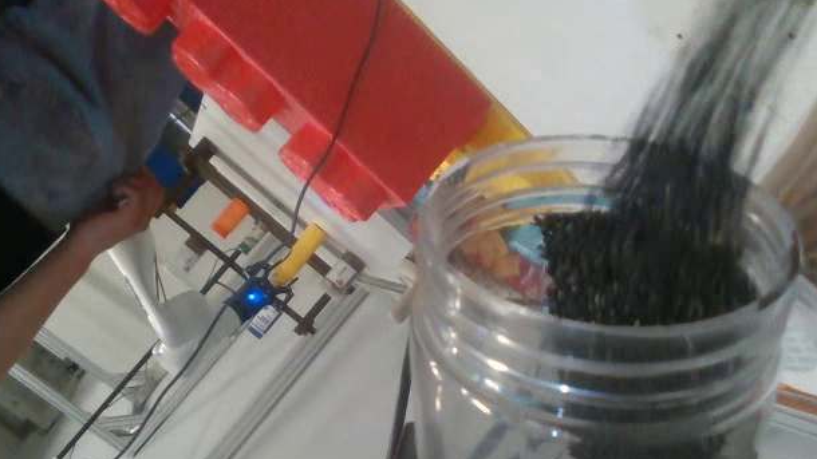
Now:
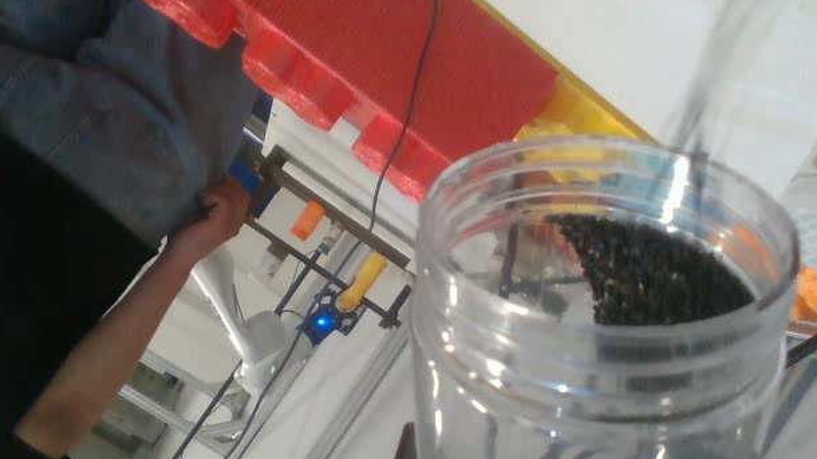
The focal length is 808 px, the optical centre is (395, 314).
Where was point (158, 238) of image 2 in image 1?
[62, 223]
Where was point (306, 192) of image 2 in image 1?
[231, 188]
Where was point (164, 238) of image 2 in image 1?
[67, 225]
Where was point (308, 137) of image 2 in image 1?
[238, 132]
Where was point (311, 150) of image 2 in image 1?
[240, 145]
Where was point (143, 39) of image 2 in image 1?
[69, 14]
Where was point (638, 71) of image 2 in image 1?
[567, 113]
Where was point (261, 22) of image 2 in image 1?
[195, 13]
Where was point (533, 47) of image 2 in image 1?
[470, 74]
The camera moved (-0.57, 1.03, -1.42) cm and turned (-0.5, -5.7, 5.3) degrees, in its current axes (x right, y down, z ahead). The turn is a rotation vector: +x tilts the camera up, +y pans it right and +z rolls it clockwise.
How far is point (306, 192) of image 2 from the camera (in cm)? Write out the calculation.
Match in image 1: (231, 188)
Lens distortion: small
Without the rotation = (231, 188) rotated by (0.5, 5.7, -5.3) degrees = (302, 195)
Disparity in x = 302 - 306 = -4 px, too small to triangulate
Depth by eye ≈ 207.5 cm
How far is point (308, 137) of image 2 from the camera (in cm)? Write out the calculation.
Match in image 1: (238, 132)
Lens distortion: small
Without the rotation = (238, 132) rotated by (0.5, 5.7, -5.3) degrees = (304, 139)
Disparity in x = 304 - 308 = -4 px, too small to triangulate
Depth by eye ≈ 168.9 cm
